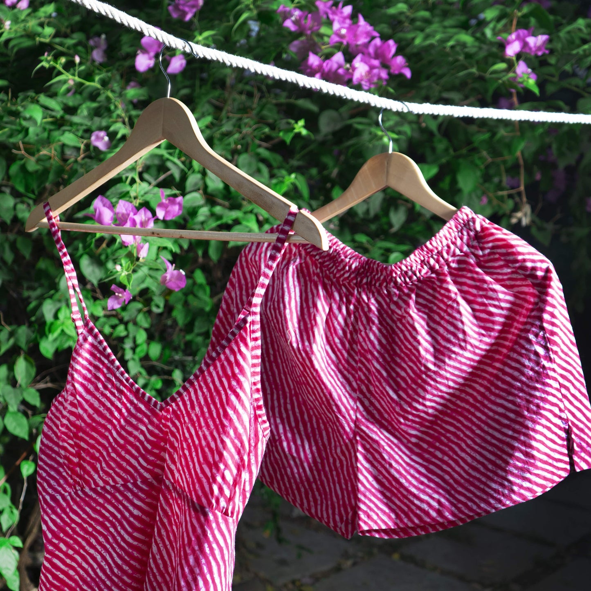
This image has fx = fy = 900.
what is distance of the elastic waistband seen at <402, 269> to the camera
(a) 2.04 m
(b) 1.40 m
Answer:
(b)
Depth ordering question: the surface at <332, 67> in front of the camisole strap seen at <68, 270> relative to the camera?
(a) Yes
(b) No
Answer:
(b)
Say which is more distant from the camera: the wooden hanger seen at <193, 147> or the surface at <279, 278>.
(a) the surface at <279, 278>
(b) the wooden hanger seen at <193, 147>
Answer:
(a)
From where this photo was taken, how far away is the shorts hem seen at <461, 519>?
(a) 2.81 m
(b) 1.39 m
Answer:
(b)
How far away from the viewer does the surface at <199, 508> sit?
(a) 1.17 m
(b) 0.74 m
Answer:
(a)
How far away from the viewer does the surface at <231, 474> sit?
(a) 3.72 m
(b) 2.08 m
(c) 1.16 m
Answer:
(c)
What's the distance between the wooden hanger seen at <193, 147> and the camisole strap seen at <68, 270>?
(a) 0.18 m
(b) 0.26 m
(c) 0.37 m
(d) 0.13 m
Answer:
(b)
